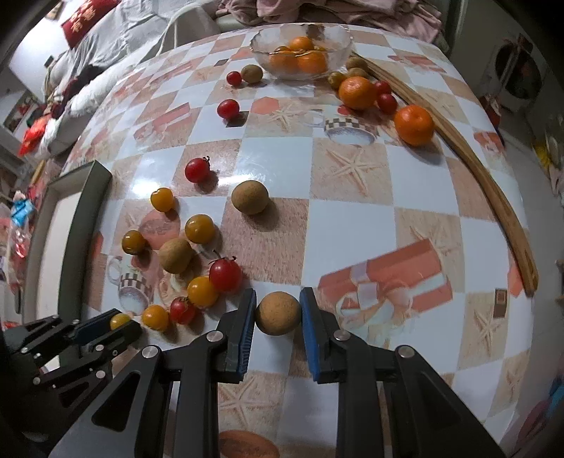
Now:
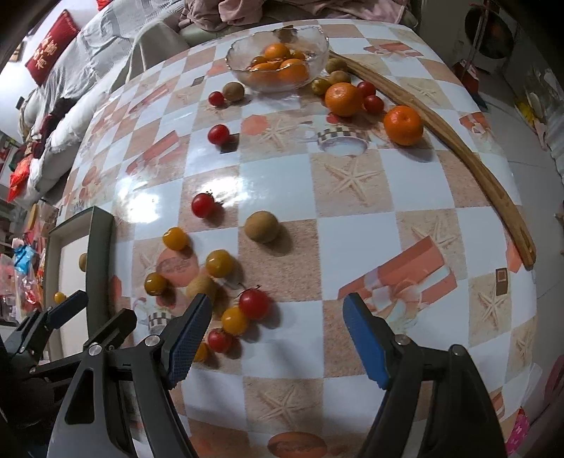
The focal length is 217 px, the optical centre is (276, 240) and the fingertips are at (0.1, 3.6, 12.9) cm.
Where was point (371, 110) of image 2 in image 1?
[383, 108]
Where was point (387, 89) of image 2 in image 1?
[403, 92]
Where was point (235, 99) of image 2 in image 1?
[252, 81]
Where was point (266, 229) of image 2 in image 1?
[252, 199]
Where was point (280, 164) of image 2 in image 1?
[283, 143]
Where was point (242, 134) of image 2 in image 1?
[251, 112]
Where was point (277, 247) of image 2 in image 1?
[262, 222]
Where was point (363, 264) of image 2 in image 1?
[353, 255]
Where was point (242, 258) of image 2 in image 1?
[225, 228]
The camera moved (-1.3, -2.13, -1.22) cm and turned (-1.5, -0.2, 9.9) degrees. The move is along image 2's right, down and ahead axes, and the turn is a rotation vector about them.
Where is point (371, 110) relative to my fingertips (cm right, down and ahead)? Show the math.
Same point in image 1: (383, 108)
Lens distortion: too large to triangulate
Depth ≈ 17.6 cm
Right of the camera ≈ 9.5 cm
Down from the camera ≈ -13.2 cm
From the fingertips = (right, down, depth) - fingertips = (9.5, -13.2, 17.6) - (0.1, 3.6, 12.9) = (9.4, -16.8, 4.7) cm
Between the fingers? no
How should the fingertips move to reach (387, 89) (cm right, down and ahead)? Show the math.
Same point in image 1: (403, 92)
Lens distortion: too large to triangulate
Depth ≈ 17.4 cm
Right of the camera ≈ 12.2 cm
Down from the camera ≈ -16.8 cm
From the fingertips = (right, down, depth) - fingertips = (12.2, -16.8, 17.4) - (0.1, 3.6, 12.9) = (12.1, -20.4, 4.5) cm
Between the fingers? no
